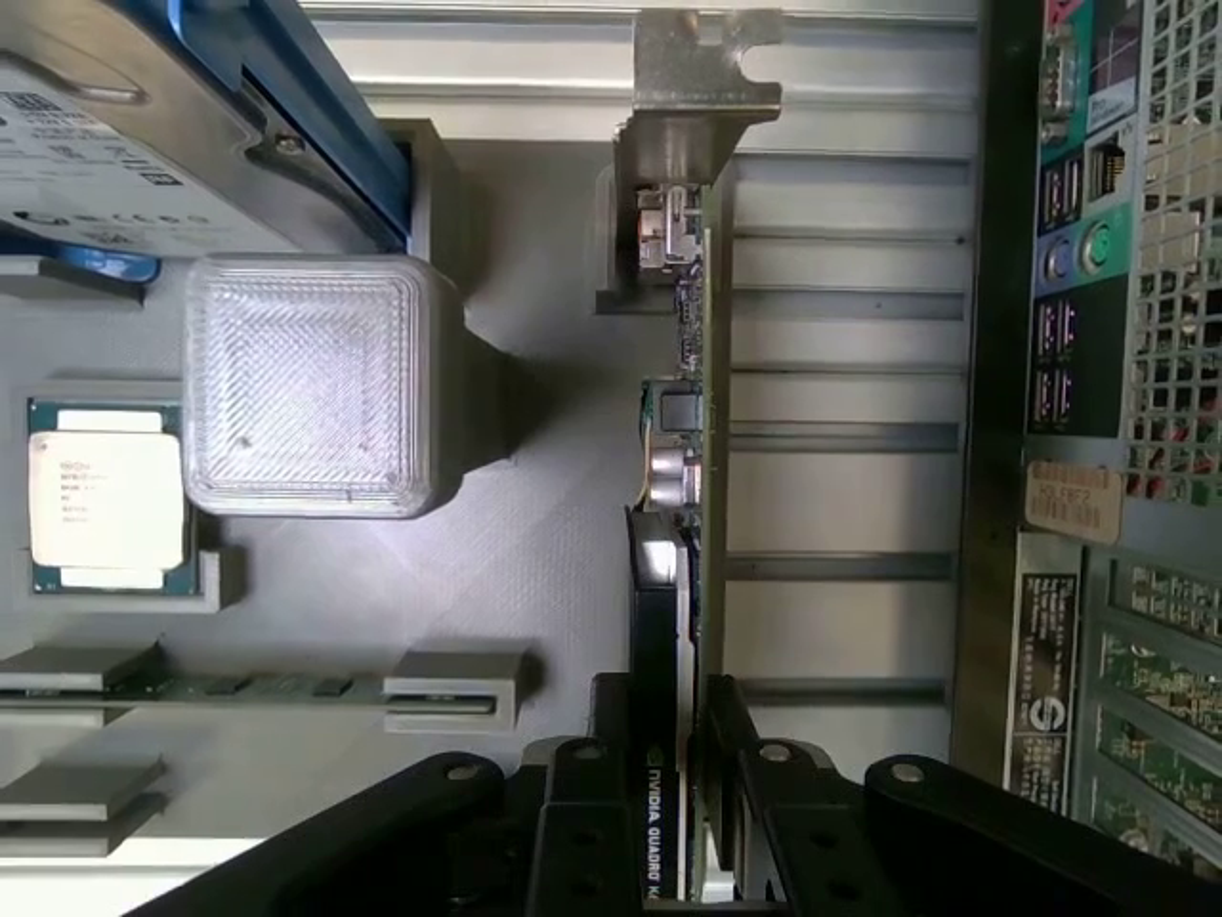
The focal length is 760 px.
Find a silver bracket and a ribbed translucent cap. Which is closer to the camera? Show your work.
Silver bracket: pixel (707, 65), depth ≈ 11.8 cm
Ribbed translucent cap: pixel (308, 383), depth ≈ 8.0 cm
Comparison: 8.0 < 11.8
Closer to the camera: ribbed translucent cap
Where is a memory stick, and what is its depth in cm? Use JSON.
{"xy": [193, 681], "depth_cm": 21.5}
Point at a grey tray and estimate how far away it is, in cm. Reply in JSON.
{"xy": [556, 575], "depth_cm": 22.1}
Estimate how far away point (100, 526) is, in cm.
20.4
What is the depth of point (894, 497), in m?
0.23
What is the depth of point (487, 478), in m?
0.22
